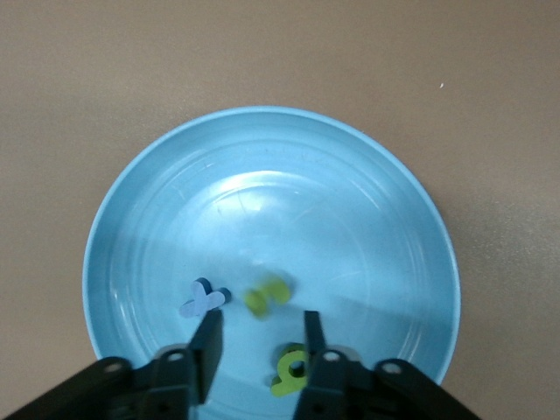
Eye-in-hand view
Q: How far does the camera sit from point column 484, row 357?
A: 19.2 centimetres
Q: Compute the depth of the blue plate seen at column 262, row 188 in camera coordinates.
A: 19.3 centimetres
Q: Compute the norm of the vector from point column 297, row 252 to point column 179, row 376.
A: 10.4 centimetres
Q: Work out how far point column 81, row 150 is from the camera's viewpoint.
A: 20.8 centimetres
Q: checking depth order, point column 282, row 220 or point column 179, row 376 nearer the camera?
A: Point column 179, row 376
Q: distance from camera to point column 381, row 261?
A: 18.7 centimetres
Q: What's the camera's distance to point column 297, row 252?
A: 19.4 centimetres
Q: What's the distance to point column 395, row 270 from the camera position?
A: 18.5 centimetres
